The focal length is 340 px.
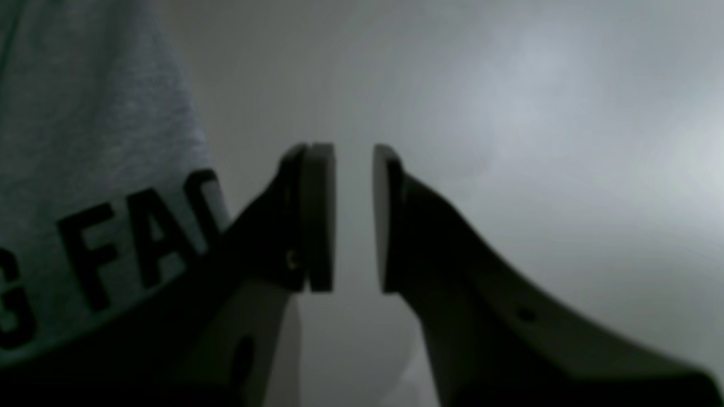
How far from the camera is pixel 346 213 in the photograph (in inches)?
6.86

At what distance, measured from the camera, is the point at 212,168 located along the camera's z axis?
6.76 inches

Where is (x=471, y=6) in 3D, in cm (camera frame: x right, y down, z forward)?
(6.0, -10.8, 18.6)

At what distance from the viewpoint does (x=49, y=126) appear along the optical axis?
0.17 m

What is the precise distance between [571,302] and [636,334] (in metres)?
0.04

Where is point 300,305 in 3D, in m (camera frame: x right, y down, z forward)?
(-0.030, 0.050, 0.169)

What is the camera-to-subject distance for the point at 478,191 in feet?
0.59

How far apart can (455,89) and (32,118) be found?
0.714ft

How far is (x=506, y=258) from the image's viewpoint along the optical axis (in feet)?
0.58

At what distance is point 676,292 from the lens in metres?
0.18

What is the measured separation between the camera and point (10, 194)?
0.16 meters

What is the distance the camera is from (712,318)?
184 mm

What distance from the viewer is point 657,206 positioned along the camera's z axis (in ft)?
0.60

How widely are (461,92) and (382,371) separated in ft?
0.48

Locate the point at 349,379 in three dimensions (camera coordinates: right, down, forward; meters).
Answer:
(-0.006, 0.085, 0.169)

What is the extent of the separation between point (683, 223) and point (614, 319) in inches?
2.53

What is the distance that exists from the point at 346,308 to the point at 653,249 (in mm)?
164

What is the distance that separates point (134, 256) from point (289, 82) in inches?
4.46
